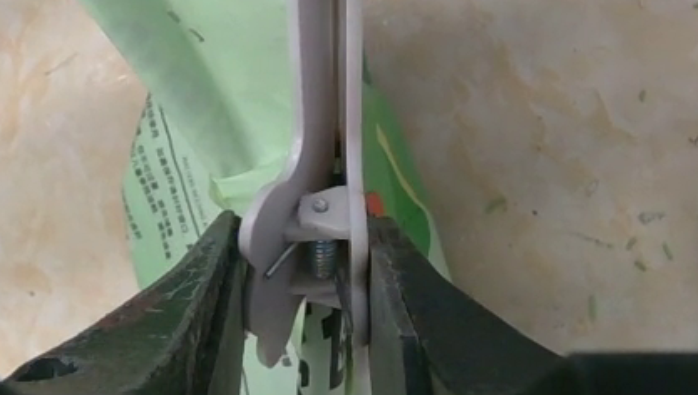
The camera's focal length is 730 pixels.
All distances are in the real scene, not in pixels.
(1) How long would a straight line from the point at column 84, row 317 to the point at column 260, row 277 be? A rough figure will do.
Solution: approximately 24 centimeters
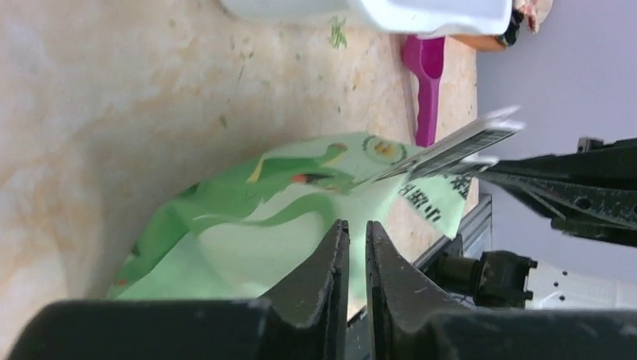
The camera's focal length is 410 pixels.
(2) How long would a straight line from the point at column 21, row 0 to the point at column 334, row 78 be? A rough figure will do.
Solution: approximately 27 centimeters
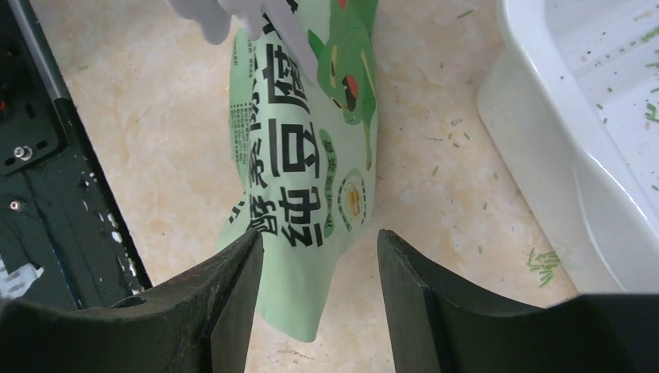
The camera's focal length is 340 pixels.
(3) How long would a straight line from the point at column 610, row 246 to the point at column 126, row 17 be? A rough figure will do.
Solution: approximately 42 centimeters
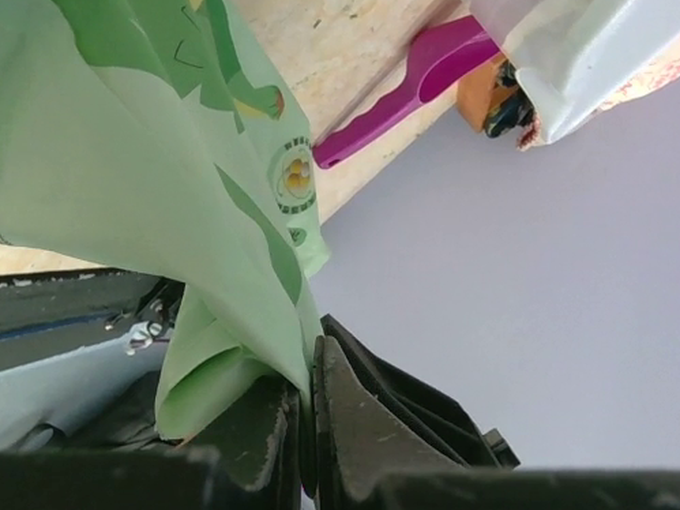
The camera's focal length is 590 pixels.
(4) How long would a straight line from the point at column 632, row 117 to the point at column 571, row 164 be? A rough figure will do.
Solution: approximately 10 centimeters
